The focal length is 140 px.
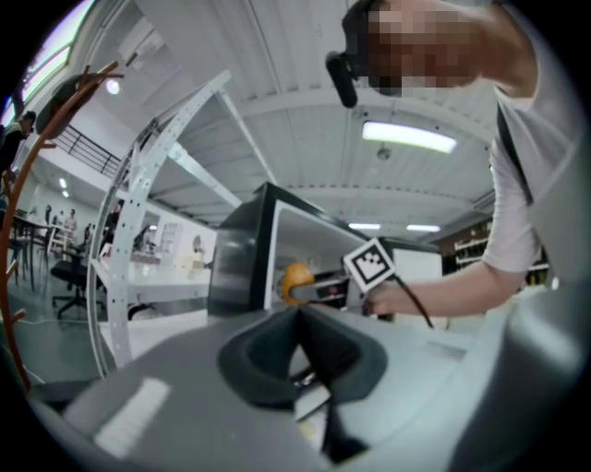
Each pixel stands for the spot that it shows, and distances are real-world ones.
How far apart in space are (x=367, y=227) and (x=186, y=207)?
4427 mm

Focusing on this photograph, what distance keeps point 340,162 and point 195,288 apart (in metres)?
2.45

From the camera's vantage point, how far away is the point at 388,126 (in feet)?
3.38

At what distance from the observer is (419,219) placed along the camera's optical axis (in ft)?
11.53

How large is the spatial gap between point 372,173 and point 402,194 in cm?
98.2

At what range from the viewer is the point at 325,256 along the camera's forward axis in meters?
0.54

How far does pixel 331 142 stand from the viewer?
5.705 ft

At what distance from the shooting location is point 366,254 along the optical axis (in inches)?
8.31

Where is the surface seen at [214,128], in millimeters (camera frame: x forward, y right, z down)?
(611, -466, -612)

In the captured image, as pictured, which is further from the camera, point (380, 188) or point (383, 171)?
point (380, 188)

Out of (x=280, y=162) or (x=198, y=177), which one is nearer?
(x=198, y=177)

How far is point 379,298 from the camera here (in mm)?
214

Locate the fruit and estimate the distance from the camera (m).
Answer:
[295, 281], 0.264 m

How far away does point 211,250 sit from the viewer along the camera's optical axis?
345.1 centimetres

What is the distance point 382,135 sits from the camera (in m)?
1.13

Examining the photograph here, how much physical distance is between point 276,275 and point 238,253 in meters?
0.23

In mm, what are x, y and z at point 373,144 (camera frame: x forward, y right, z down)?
(1628, 1105, -1305)

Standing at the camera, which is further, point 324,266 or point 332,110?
point 332,110
